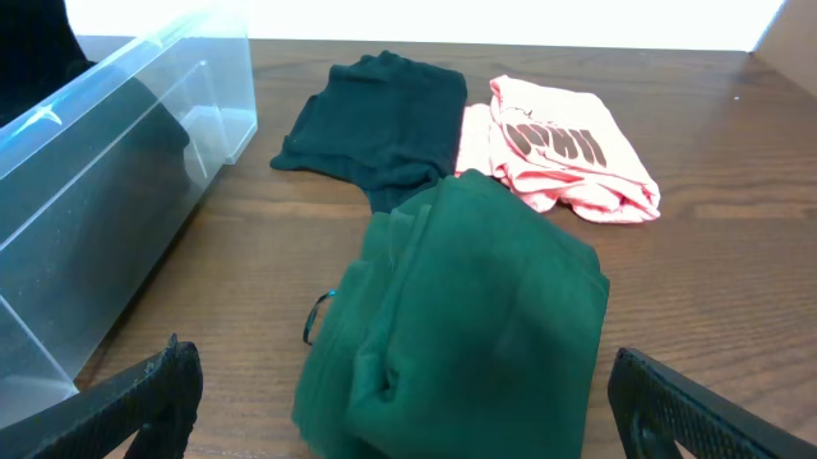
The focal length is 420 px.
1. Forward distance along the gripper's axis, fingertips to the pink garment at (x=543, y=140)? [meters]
0.251 m
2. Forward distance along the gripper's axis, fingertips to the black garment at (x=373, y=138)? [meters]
0.291 m
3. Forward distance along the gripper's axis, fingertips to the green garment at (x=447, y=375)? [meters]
0.057 m
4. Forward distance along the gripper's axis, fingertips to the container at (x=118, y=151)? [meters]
0.130 m
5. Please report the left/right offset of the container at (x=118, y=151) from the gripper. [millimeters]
144 mm to the left
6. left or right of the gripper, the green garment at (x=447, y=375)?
right
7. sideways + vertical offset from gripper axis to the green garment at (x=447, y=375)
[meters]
0.017 m to the right; 0.054 m down
